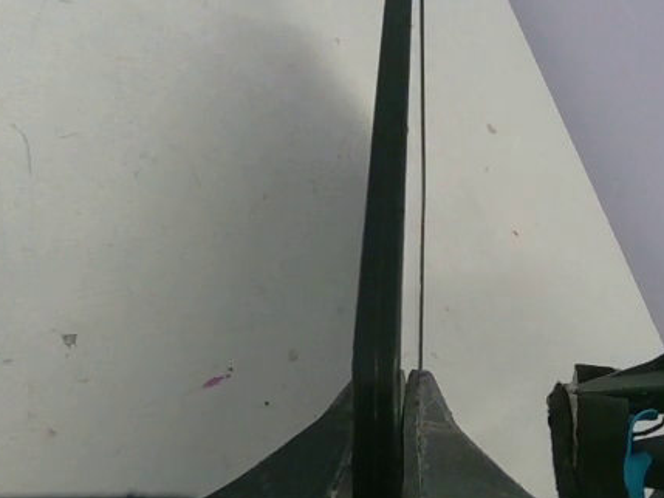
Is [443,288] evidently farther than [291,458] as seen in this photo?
Yes

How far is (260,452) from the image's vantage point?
0.845ft

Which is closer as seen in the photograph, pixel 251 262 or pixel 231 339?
pixel 231 339

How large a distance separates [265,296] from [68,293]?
0.084 meters

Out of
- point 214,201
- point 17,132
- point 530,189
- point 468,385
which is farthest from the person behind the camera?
point 530,189

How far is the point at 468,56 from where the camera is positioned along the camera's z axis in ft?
1.858

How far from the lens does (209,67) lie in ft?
1.092

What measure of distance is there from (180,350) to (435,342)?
0.160 m

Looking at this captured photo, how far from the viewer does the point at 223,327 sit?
272mm

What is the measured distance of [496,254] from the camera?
18.01 inches

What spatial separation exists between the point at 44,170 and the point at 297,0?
0.218 m

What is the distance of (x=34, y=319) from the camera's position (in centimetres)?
22.3

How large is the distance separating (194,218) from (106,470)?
0.108 metres

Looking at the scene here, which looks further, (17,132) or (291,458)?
(17,132)

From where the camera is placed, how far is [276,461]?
0.300 feet

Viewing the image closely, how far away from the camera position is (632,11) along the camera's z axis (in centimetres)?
66.1

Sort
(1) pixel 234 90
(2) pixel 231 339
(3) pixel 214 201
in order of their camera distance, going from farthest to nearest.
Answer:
1. (1) pixel 234 90
2. (3) pixel 214 201
3. (2) pixel 231 339

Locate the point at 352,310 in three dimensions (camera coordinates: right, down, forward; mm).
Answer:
(11, 30, 330)

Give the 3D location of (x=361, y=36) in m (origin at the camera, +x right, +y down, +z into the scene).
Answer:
(0.021, -0.138, 0.450)

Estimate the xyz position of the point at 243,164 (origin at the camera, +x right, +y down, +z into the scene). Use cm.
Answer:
(-3.9, -3.8, 32.0)

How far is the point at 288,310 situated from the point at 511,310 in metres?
0.201

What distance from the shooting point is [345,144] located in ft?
1.262

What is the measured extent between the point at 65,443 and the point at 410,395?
13.7 centimetres
